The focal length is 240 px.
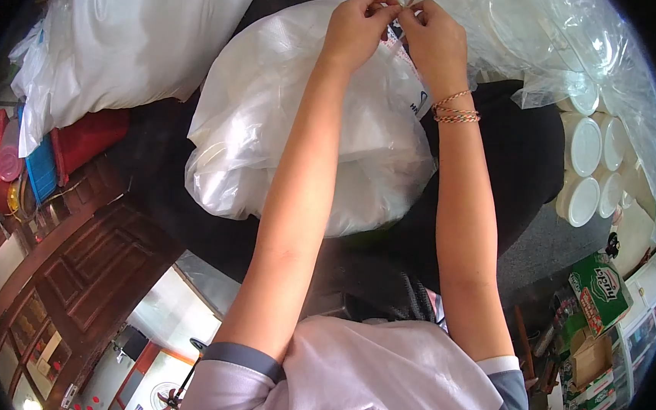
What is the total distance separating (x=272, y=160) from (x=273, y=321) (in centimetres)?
18.6

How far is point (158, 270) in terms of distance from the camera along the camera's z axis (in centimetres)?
72.5

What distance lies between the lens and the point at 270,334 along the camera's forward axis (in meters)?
0.185

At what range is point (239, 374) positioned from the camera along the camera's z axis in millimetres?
144

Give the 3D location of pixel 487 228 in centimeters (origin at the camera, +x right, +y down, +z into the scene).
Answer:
(17.1, 2.3, 20.9)

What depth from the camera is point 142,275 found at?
66.0cm

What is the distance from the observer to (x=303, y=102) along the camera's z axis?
0.233 metres

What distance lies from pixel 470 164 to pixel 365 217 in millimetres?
223

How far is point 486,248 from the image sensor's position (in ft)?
0.688

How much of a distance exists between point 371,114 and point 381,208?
0.175 metres

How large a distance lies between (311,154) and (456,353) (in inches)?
9.74

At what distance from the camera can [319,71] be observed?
0.723ft

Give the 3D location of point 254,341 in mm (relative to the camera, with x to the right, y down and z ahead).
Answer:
(-63, 118, 172)

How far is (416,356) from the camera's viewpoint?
0.172 meters

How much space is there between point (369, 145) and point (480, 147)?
0.432 ft

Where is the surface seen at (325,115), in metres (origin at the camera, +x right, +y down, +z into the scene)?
(-0.002, -0.092, 0.229)

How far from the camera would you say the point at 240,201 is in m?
0.337
